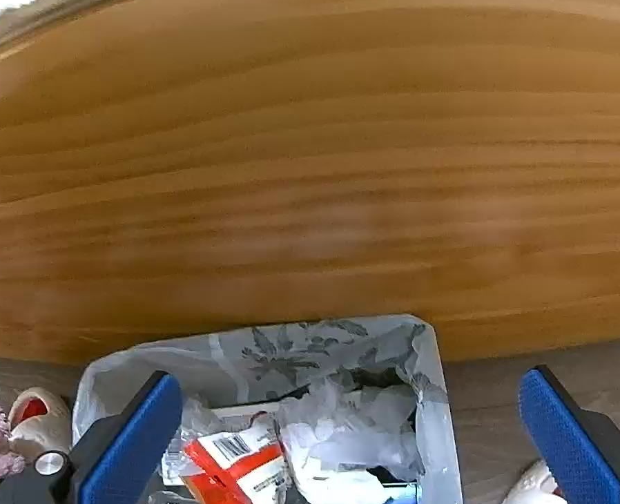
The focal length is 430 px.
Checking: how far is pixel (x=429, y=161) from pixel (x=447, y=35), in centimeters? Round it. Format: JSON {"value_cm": 6}
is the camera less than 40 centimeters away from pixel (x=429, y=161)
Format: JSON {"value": true}
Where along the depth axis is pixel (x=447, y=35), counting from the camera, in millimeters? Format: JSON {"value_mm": 121}
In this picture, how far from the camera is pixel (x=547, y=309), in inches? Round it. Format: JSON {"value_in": 11}
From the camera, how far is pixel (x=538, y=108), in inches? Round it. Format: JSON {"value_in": 6}
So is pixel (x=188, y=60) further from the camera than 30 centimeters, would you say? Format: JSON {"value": false}
